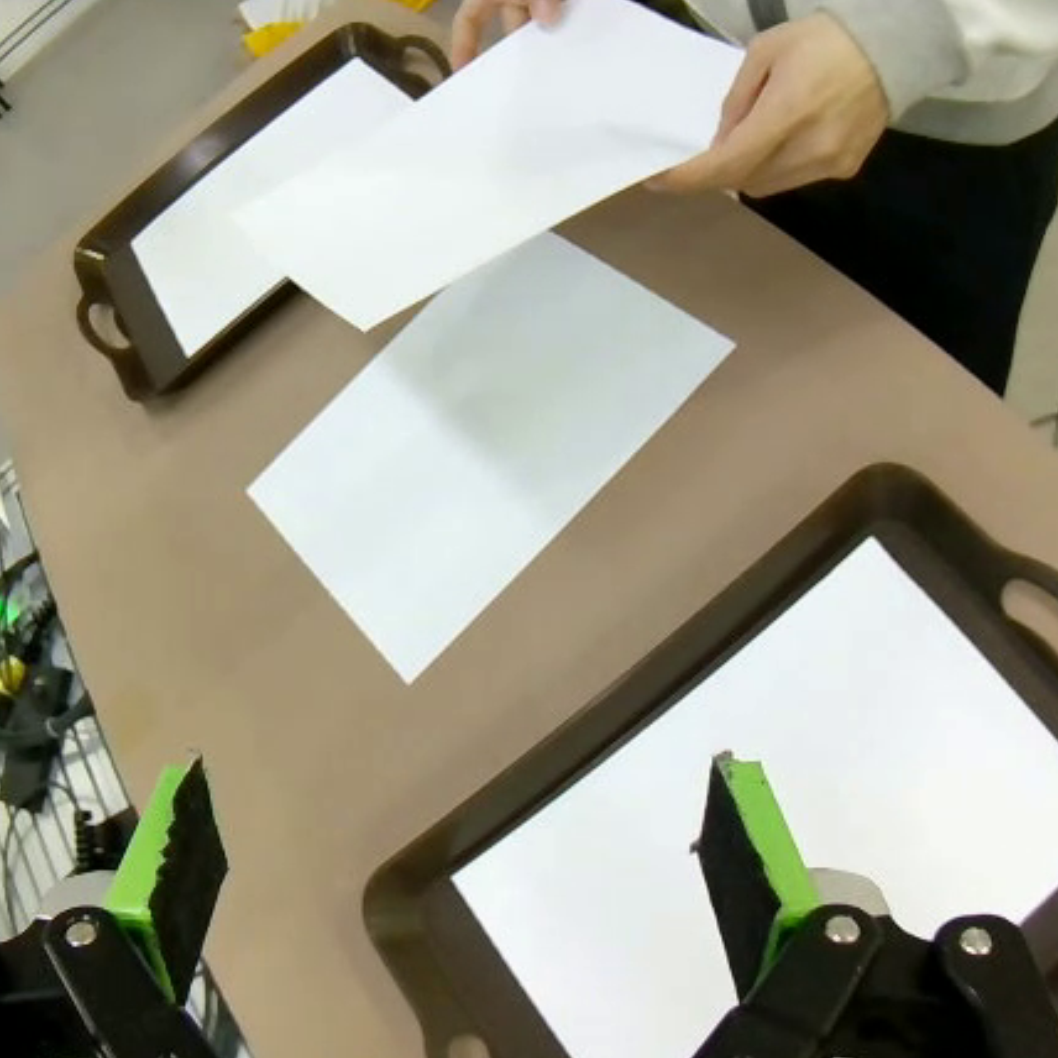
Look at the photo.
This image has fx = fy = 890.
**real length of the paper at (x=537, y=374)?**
294 millimetres

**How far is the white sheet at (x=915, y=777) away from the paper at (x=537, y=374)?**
346 millimetres

